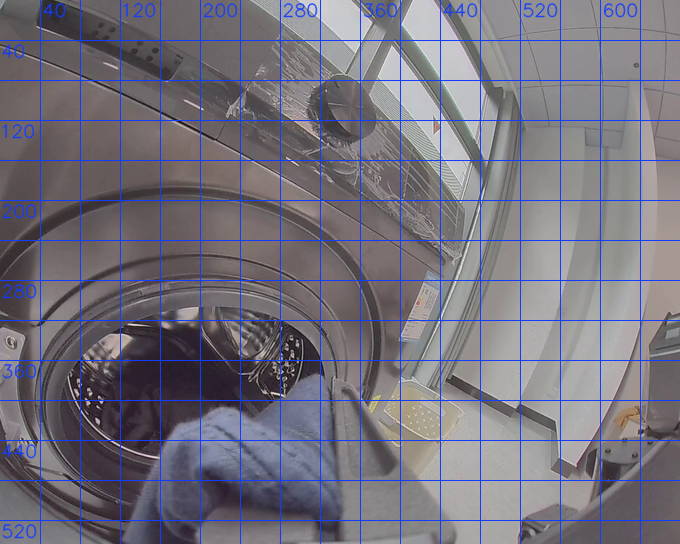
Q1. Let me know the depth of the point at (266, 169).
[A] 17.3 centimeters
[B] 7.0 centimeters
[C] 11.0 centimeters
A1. A

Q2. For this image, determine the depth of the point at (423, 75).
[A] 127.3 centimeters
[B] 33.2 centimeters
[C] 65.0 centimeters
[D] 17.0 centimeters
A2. A

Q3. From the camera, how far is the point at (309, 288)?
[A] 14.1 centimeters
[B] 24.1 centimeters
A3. B

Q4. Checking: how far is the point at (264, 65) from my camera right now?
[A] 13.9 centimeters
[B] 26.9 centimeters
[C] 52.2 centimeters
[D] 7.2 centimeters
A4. A

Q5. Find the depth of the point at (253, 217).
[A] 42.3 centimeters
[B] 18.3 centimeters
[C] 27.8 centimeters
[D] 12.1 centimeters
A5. B

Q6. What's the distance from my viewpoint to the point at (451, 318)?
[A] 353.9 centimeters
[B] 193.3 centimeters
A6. B

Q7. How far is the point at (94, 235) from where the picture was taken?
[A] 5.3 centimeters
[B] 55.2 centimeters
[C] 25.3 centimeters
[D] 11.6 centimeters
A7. D

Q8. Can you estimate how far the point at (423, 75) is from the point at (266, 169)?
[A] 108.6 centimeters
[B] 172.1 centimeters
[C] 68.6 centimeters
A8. B

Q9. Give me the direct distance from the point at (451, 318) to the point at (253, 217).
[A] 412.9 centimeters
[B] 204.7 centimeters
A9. B

